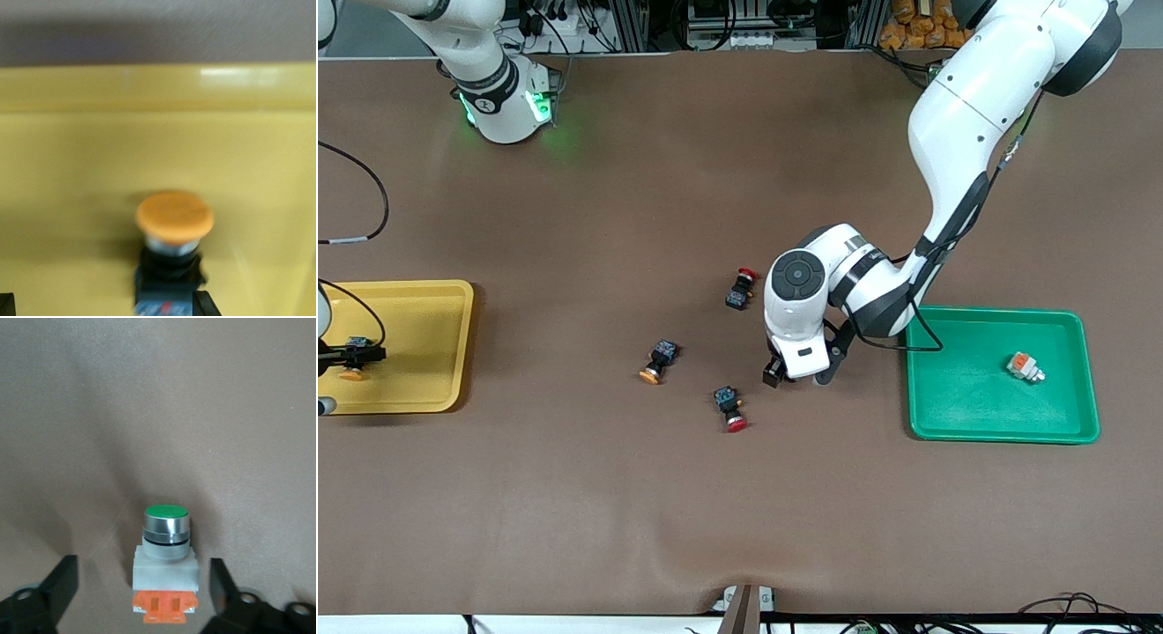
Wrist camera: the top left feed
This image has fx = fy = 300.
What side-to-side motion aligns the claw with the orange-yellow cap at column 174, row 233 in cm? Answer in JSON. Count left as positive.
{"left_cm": -3.5}
